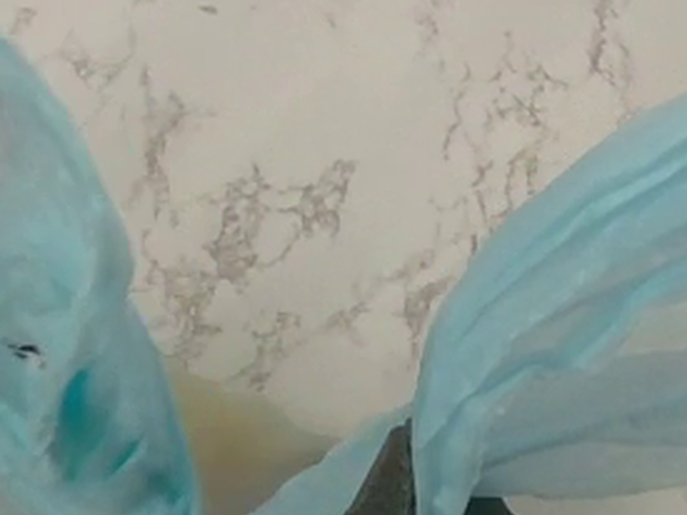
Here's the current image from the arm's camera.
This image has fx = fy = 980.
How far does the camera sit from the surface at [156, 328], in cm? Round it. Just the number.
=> 48
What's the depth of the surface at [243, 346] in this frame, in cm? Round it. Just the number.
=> 46
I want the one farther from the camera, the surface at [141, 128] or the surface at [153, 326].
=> surface at [141, 128]
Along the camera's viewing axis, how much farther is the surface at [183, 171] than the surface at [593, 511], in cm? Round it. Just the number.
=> 14
